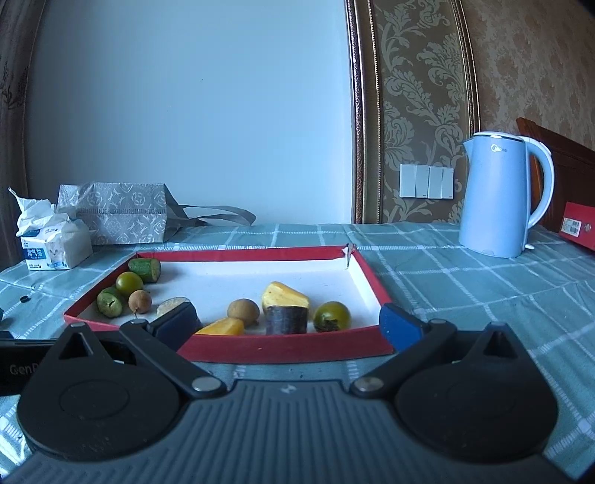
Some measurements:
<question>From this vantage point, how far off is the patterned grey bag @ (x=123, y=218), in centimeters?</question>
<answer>It's 49.6 cm away.</answer>
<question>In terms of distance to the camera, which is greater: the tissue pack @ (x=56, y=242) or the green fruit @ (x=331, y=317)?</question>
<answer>I'd go with the tissue pack.</answer>
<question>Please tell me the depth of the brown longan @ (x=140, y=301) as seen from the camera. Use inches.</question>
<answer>Roughly 10.4 in from the viewpoint.</answer>
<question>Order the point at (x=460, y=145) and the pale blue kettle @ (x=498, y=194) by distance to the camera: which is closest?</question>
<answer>It's the pale blue kettle @ (x=498, y=194).</answer>
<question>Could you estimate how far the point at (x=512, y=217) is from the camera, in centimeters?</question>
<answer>Roughly 39.0 cm.</answer>
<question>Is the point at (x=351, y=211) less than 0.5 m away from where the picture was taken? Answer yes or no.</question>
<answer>no</answer>
